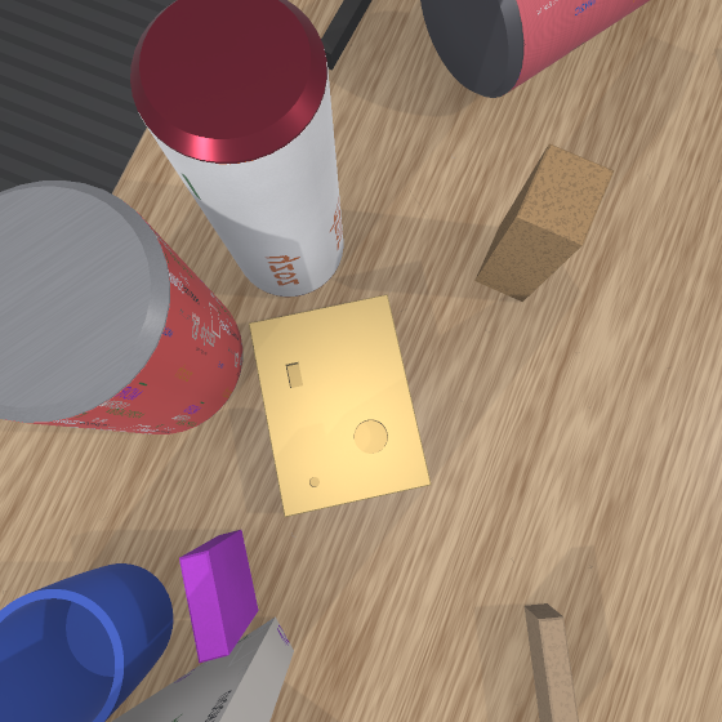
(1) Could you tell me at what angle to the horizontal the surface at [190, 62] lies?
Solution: 0°.
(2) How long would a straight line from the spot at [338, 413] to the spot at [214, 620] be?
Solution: 0.095m.
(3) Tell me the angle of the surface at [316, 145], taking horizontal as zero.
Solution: 90°.
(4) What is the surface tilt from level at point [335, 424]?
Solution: 0°.
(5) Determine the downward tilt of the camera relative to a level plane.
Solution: 80°.
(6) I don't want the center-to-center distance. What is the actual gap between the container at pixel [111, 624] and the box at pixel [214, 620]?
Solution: 0.025m.
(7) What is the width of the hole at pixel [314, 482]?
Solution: 0.004m.
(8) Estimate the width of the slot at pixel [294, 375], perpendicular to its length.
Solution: 0.006m.
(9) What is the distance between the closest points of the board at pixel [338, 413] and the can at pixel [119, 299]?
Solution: 0.007m.
